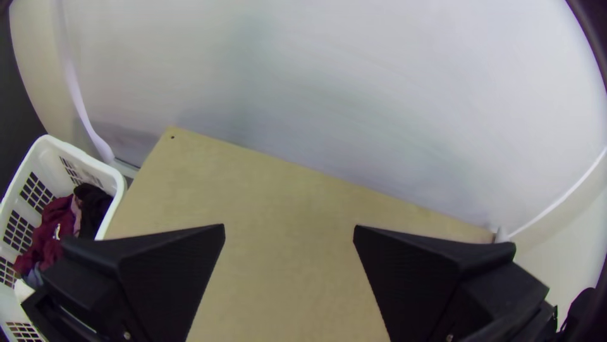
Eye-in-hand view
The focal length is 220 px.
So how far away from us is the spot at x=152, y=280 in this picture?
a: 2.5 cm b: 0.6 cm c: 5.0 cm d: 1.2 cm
c: 5.0 cm
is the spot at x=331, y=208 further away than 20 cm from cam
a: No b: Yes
b: Yes
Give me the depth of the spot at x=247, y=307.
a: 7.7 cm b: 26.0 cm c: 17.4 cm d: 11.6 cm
b: 26.0 cm
